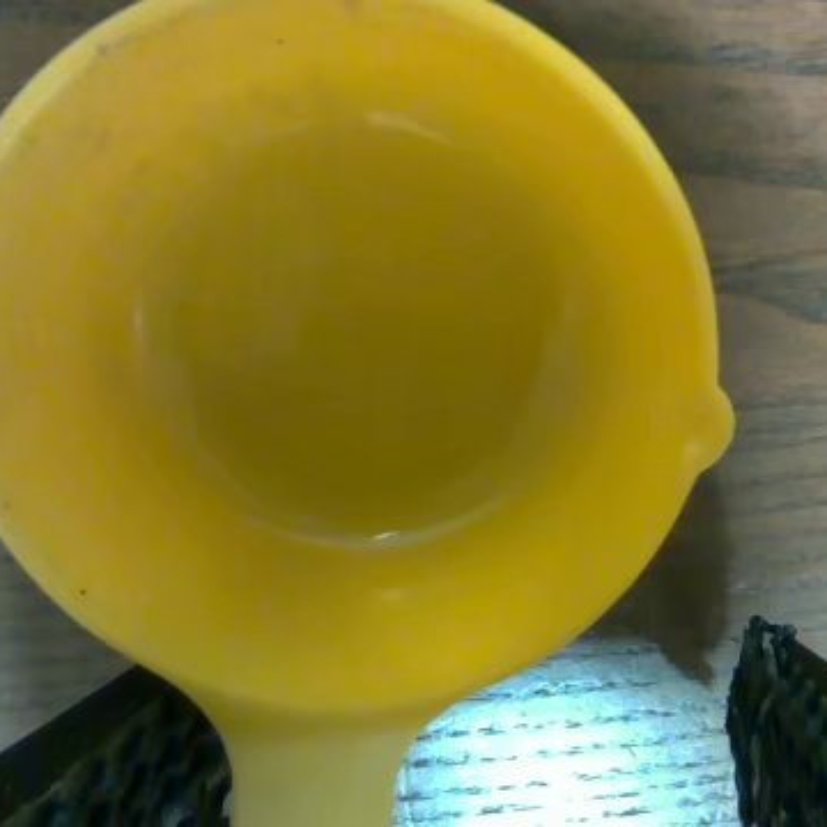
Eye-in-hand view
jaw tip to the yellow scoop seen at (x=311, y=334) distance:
1.9 inches
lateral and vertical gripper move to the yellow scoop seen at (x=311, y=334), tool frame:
left: 0.8 inches; up: 1.6 inches
